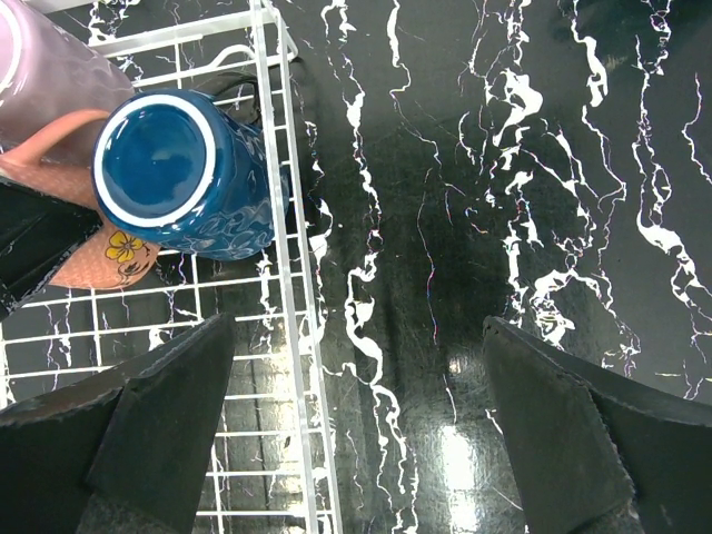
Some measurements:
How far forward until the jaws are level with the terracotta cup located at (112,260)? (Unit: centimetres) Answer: 11.3cm.
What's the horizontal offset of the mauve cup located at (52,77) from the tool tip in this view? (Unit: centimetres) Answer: Left 18.1cm.
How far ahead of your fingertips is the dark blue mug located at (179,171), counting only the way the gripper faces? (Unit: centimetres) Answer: 10.1cm.
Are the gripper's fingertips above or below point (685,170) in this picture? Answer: Below.
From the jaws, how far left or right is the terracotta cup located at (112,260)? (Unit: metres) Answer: Left 0.165m.
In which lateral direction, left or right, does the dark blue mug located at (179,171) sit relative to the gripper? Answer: Left.
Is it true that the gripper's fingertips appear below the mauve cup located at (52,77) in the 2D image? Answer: Yes.
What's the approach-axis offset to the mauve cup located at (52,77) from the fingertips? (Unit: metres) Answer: 0.174m.
